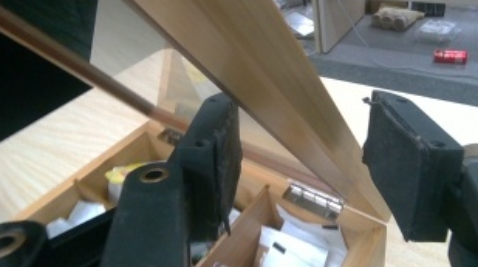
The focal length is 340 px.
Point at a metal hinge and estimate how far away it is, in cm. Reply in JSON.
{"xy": [308, 198], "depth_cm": 21.8}
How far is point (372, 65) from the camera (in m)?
1.639
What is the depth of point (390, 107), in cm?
8.8
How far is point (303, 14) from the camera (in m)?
2.117
